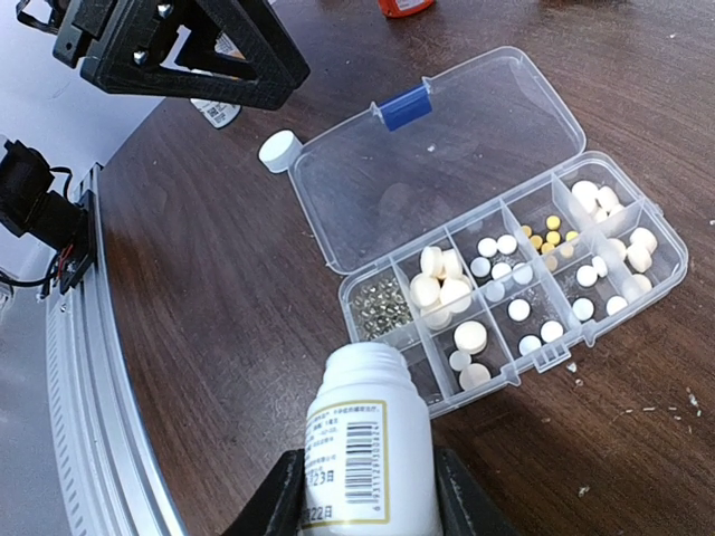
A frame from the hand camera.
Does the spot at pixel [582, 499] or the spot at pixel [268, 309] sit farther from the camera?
The farther one is the spot at pixel [268, 309].
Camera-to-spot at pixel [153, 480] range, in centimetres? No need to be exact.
I'd say 17 cm.
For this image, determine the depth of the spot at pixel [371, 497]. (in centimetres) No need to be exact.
Estimated at 7 cm.
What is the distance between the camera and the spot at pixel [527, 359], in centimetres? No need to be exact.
Close to 11 cm.
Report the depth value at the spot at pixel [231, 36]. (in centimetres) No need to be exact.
Looks like 12 cm.
